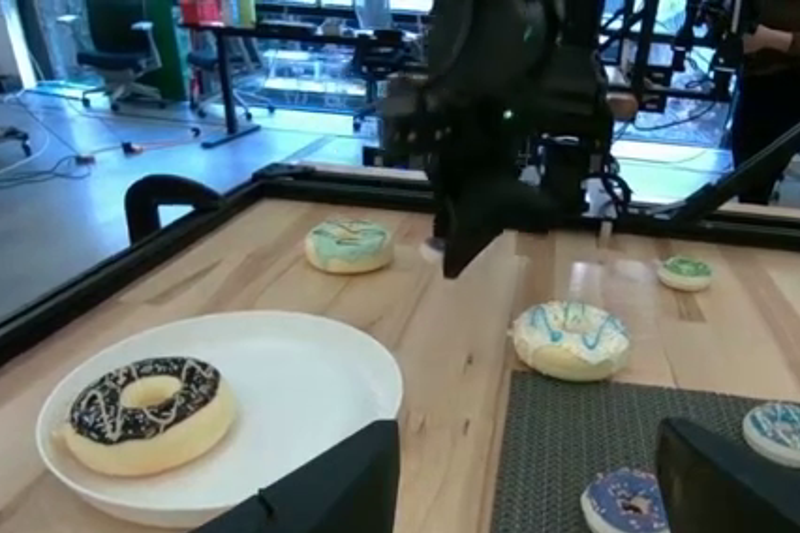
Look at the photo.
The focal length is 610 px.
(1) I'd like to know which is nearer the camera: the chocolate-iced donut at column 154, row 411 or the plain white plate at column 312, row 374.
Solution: the chocolate-iced donut
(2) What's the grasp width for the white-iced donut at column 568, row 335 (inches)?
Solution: 3.1 in
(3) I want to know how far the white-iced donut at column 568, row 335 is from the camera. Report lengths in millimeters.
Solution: 416 mm
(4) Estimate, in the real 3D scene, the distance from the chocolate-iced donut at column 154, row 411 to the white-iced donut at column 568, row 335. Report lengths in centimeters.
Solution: 25.4 cm
